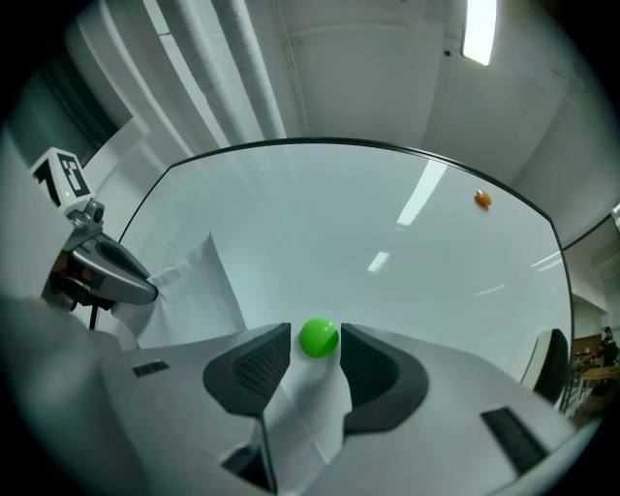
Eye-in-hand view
(1) Tell me the distance between the camera and the surface at (207, 334).
Solution: 11.9 cm
(2) Estimate depth: the surface at (216, 270).
Solution: 15.1 cm
(3) The green ball magnet at (319, 337): less than 20 cm from camera? (Y/N)
Solution: Y
(4) Give me the depth of the surface at (263, 290).
Solution: 13.3 cm
(5) How far into the scene is the surface at (387, 305), counting from the camera?
Solution: 11.1 cm
(6) Which is more close to camera, the surface at (445, 239) or the surface at (213, 212)?
Solution: the surface at (445, 239)
